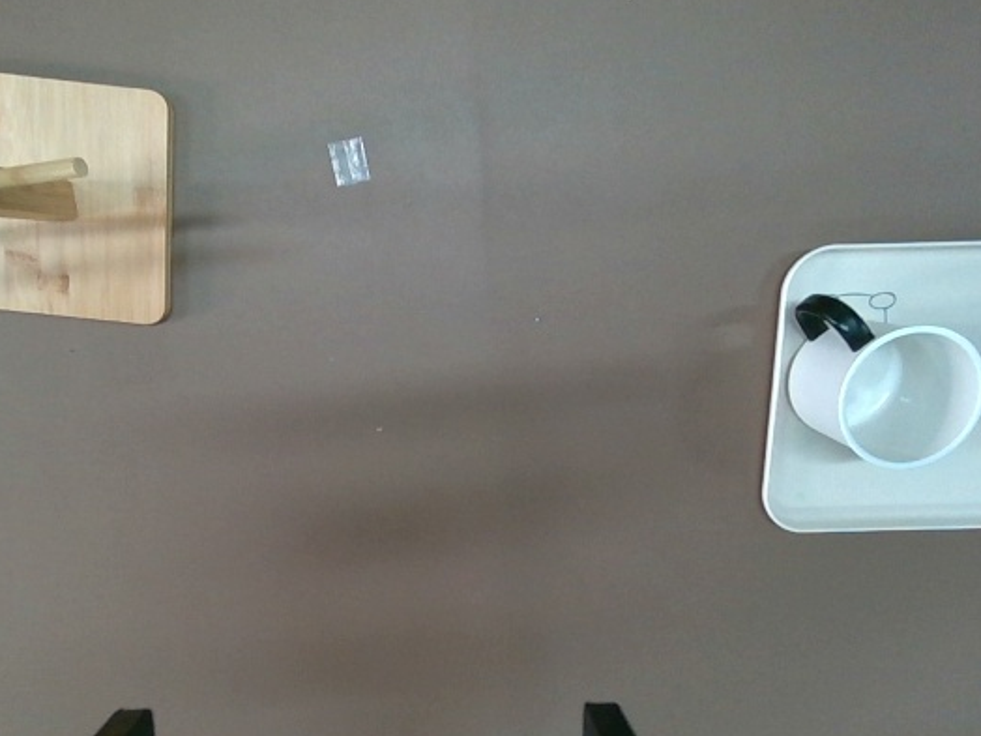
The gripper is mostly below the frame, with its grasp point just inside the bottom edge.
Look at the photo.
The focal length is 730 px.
**Question:** How much more forward travel do the fingers need to be level with the small white scrap at (349, 158)?
**Answer:** approx. 367 mm

**Question:** Distance of the black loop handle from the lens?
**Answer:** approx. 480 mm

**Question:** In the wrist camera, up or down from the end effector centerline, how far is the small white scrap at (349, 158)?
**Answer:** up by 235 mm

**Question:** What translation, sideways and vertical only, points the jaws at the black loop handle?
**Answer:** right by 276 mm and up by 124 mm

